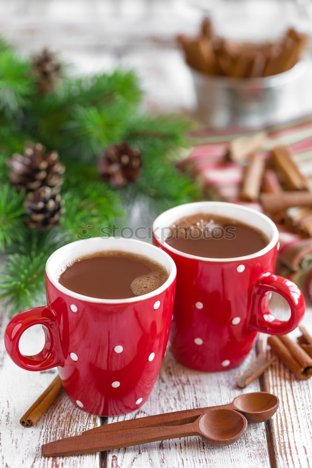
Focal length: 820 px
farther target (the pine cone seen at (35, 169), the metal bowl seen at (248, 98))	The metal bowl
depth at the red polka dot mug seen at (100, 334)	499 millimeters
the cinnamon stick bundle seen at (241, 54) depth estimate	850 millimeters
